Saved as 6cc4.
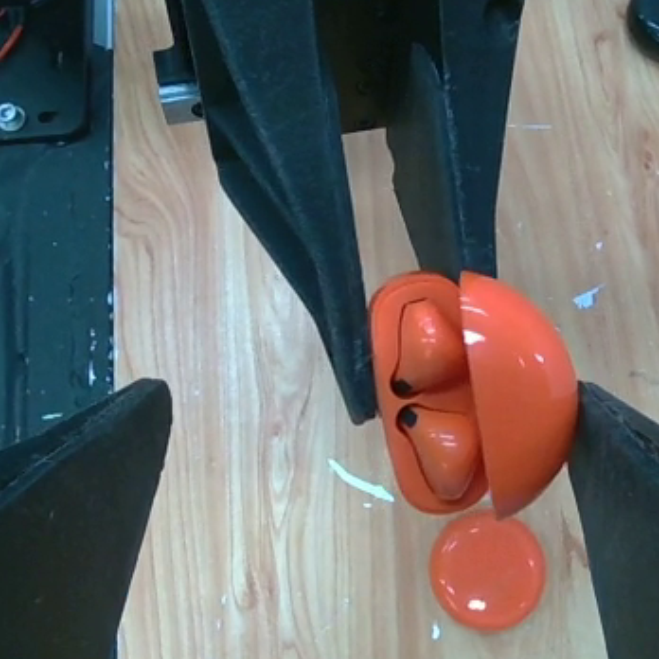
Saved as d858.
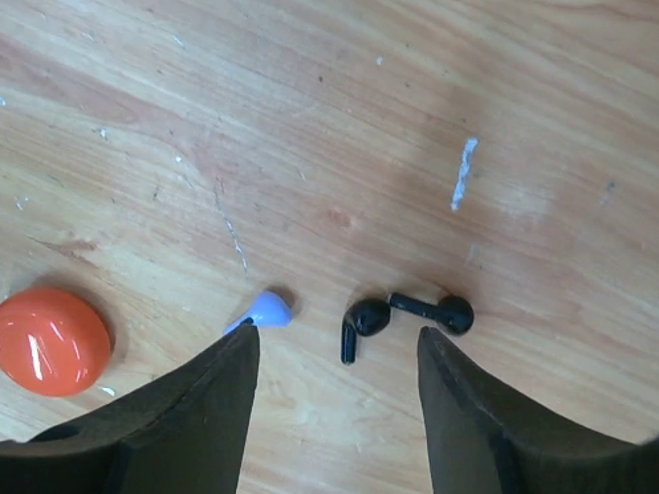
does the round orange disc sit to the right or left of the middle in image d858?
left
